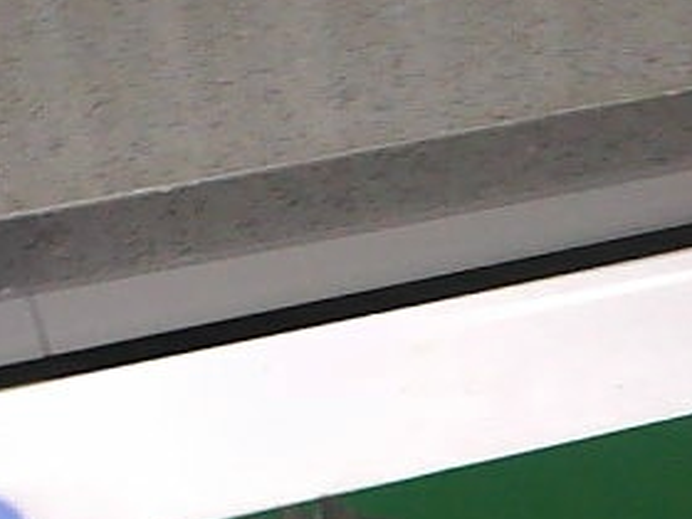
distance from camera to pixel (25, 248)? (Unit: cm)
54.7
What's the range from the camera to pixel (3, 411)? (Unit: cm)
57.1
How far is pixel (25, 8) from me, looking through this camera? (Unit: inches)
28.9
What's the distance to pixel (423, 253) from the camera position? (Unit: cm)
60.7
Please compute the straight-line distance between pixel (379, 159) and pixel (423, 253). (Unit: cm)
6.6
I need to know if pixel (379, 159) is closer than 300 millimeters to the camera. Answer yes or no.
No
